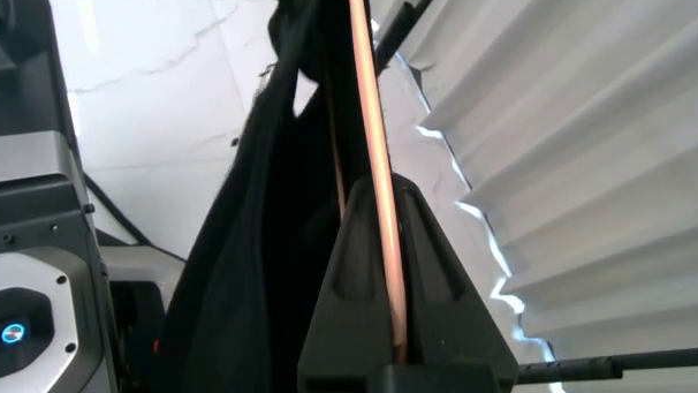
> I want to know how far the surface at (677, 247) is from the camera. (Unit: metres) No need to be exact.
~0.95 metres
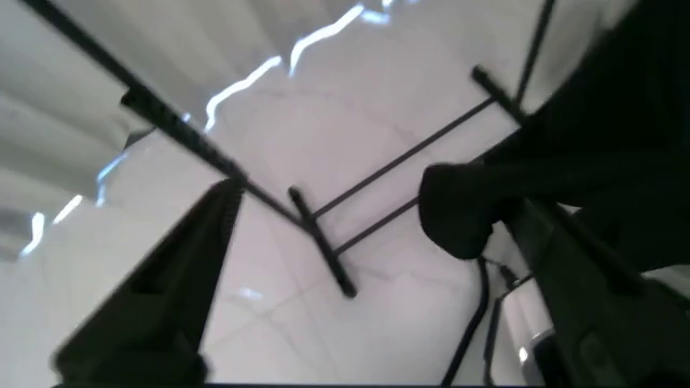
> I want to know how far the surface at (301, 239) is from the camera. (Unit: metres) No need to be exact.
~1.11 metres
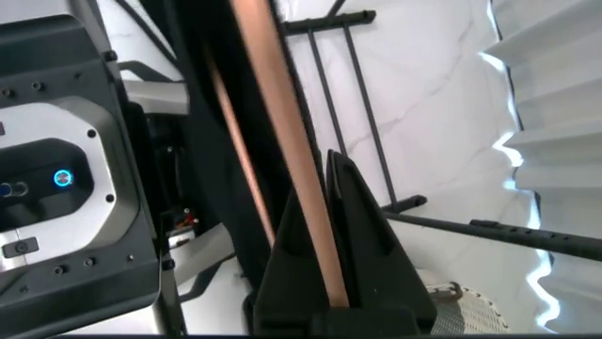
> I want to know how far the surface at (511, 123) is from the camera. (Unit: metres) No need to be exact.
~1.28 metres
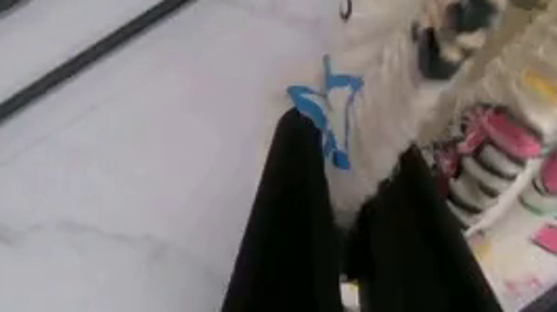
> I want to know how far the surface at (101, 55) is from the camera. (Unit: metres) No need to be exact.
~0.88 metres
